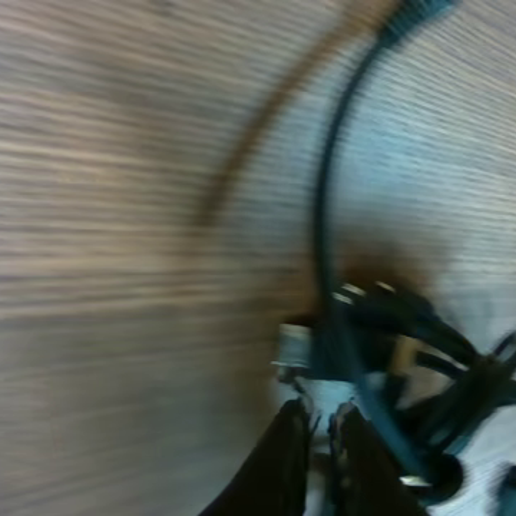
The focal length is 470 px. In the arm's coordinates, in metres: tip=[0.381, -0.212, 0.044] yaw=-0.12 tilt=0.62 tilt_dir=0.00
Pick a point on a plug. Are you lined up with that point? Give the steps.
Plug: pixel (393, 29)
Where the gripper would land, going straight down: (211, 311)
Offset right in the picture ≈ 0.064 m
Offset up in the picture ≈ 0.079 m
Picture right, in the arm's axes = (cos(yaw), sin(yaw)) = (cos(-0.12), sin(-0.12)) = (0.993, -0.120)
Picture up, in the arm's axes = (-sin(yaw), cos(yaw)) = (0.120, 0.993)
Move = offset right × picture right + offset up × picture up = 0.064 × (0.993, -0.120) + 0.079 × (0.120, 0.993) = (0.073, 0.071) m
Goal = tip + move = (0.381, -0.212) + (0.073, 0.071) = (0.454, -0.141) m
Distance to move = √(0.073² + 0.071²) = 0.102 m
Lined up (within 0.02 m)? 0.102 ≥ 0.02, so no
